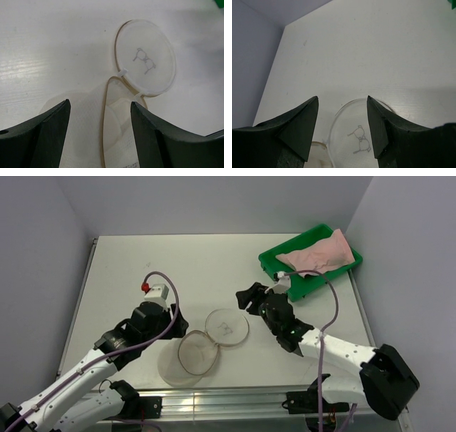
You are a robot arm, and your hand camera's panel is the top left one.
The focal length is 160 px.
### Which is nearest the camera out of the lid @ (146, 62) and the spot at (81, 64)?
The spot at (81, 64)

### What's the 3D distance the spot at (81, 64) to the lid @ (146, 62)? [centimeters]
14.1 centimeters

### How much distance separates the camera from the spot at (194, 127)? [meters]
0.387 meters

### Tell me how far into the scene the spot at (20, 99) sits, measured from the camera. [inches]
9.9 inches

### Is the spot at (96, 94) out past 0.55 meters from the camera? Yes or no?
No

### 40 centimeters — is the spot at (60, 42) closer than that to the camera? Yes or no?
Yes

